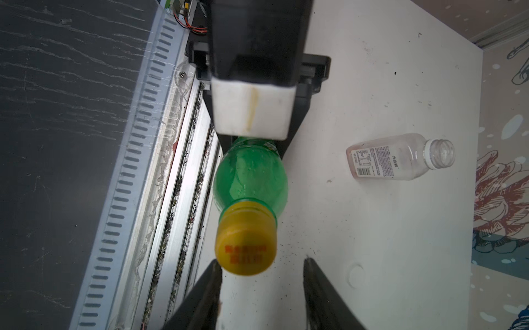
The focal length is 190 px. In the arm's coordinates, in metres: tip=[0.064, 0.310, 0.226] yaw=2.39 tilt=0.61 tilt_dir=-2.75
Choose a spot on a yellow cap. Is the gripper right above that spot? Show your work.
Yellow cap: at (246, 245)
Going straight down, the gripper lands at: (227, 207)
Offset right in the picture ≈ -0.012 m, after correcting for the viewing angle (in raw pixels, the point is right of the landing spot)
Offset up in the picture ≈ 0.015 m, after correcting for the viewing angle (in raw pixels, the point is below the landing spot)
Picture right, in the arm's axes = (cos(yaw), sin(yaw)) = (cos(2.39), sin(2.39)) = (-0.731, 0.683)
Picture up, in the arm's axes = (-sin(yaw), cos(yaw)) = (-0.683, -0.731)
Move = offset right × picture right + offset up × picture up = -0.012 × (-0.731, 0.683) + 0.015 × (-0.683, -0.731) = (-0.001, -0.019) m
Target = tip + move = (0.064, 0.310) + (-0.001, -0.019) = (0.063, 0.291) m
Length of the move = √((-0.001)² + (-0.019)²) = 0.019 m
Lined up (within 0.02 m)? 0.019 < 0.02, so yes
